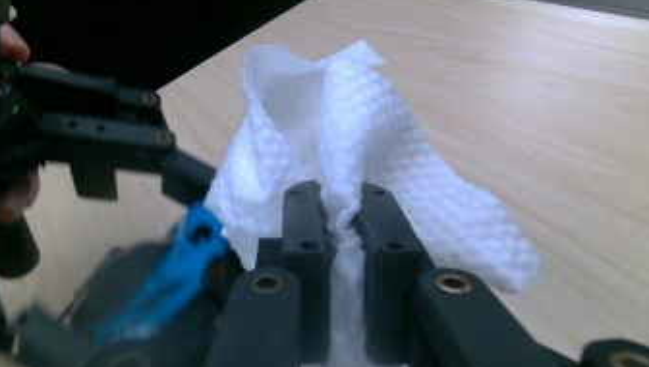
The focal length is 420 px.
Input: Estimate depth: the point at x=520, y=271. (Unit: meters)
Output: 0.104
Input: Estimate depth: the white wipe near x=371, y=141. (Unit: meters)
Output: 0.102
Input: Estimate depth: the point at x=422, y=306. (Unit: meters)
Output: 0.067
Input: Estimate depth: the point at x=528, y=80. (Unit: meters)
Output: 0.349
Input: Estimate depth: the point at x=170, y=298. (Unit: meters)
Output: 0.129
